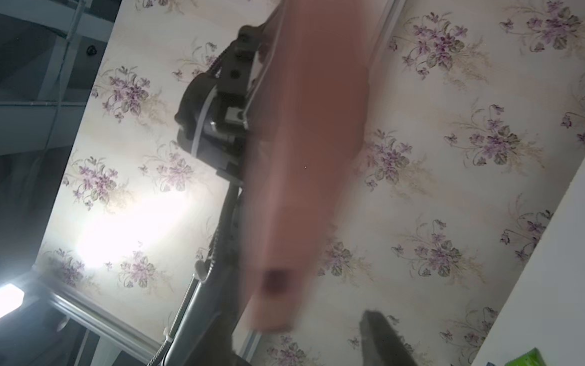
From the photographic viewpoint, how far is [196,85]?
28.4 cm

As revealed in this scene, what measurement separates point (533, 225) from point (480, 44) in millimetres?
333

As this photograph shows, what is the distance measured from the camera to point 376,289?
734 mm

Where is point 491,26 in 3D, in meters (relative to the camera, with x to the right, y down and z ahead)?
(0.370, -0.274, 0.603)

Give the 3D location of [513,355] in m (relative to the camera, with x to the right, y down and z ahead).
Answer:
(0.344, 0.246, 0.569)

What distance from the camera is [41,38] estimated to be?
2.19m

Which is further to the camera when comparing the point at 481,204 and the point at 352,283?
the point at 352,283

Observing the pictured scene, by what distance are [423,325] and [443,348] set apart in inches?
2.21

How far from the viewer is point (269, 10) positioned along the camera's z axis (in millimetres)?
657

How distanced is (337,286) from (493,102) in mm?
462

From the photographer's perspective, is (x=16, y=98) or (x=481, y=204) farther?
(x=16, y=98)

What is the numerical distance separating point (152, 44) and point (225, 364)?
29.52 inches

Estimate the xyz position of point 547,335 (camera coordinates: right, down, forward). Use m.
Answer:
(0.365, 0.199, 0.519)

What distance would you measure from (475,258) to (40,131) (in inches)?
108.51

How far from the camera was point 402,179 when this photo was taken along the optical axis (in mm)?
685

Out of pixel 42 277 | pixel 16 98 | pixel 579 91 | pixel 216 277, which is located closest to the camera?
pixel 216 277

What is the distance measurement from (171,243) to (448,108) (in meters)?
0.65

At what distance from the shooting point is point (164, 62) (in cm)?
70.7

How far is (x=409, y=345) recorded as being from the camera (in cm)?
74.3

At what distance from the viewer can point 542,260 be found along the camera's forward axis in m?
0.58

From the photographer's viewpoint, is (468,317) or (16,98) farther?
(16,98)

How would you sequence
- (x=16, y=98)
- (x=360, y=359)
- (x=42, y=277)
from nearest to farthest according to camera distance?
(x=360, y=359) < (x=42, y=277) < (x=16, y=98)

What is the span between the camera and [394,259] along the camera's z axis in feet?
2.35
